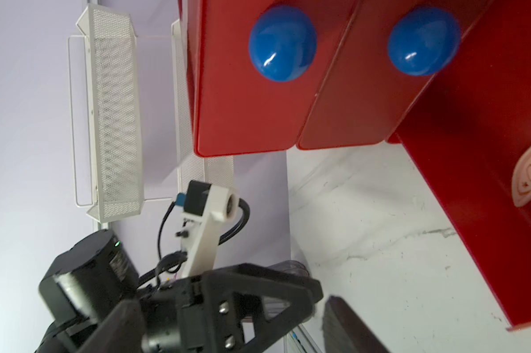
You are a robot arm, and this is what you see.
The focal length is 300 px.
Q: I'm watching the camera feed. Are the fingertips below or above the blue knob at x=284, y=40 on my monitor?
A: below
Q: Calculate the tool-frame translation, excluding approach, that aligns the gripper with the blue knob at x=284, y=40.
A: right by 2.3 cm, up by 6.9 cm
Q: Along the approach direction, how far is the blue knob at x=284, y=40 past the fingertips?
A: 6.9 cm
